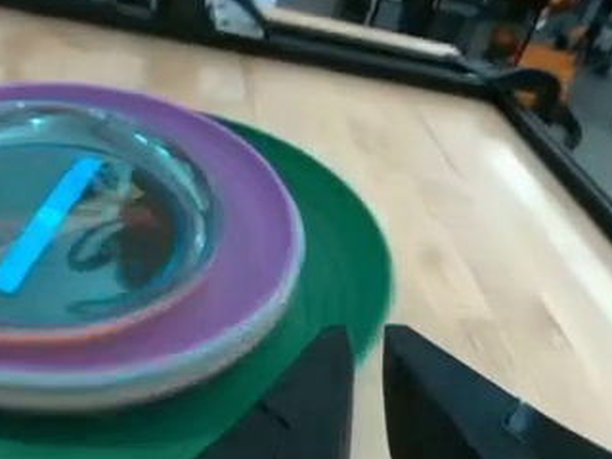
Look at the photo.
- I'd like the distance from the camera to point (423, 205).
- 477 mm
- I'd like the distance from the camera to point (515, 52).
- 3008 mm
- I'd like the distance from the camera to point (295, 335).
- 273 mm
- I'd like the distance from the camera to point (410, 88).
- 678 mm
- I'd like the distance from the camera to point (37, 16).
- 559 mm
- I'd like the distance from the camera to point (582, 77).
- 4234 mm
- How far away does point (383, 79) sit from the point where this was shot?
- 676 mm
